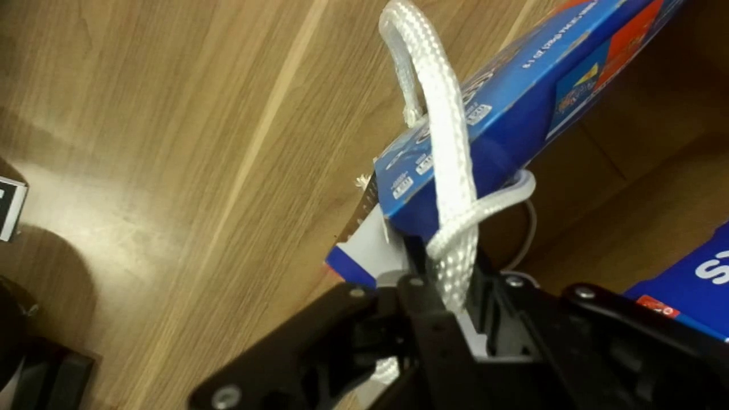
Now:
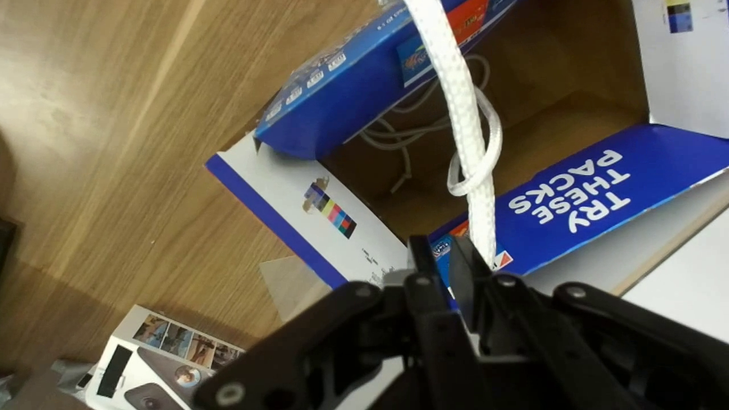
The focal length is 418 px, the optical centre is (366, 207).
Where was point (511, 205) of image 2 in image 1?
[700, 273]
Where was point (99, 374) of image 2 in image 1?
out of view
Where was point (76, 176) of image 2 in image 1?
[155, 299]
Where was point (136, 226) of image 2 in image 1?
[216, 348]
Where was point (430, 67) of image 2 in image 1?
[574, 112]
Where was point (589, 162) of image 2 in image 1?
out of view
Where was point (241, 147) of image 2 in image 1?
[361, 236]
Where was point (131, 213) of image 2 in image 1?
[210, 333]
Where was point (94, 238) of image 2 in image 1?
[172, 366]
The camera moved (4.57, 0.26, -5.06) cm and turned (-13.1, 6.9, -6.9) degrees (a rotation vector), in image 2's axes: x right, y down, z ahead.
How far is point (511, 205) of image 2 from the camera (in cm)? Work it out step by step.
In image 1: (700, 273)
Lens distortion: small
Without the rotation = (700, 273) rotated by (13.1, -6.9, 6.9) degrees = (616, 208)
Shift in x = 616 - 511 = 105 px
Pixels from centre = 616 - 366 = 250 px
Depth = (focal length · move right - pixels from centre · move ahead) / shift = (418 · 4.57 - 250 · (-5.06)) / 105 = (1910.26 - (-1265)) / 105 = 3175.26 / 105 = 30.2 cm
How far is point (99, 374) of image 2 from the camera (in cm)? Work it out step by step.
In image 1: out of view, so can't triangulate
Depth by eye ≈ 50.1 cm
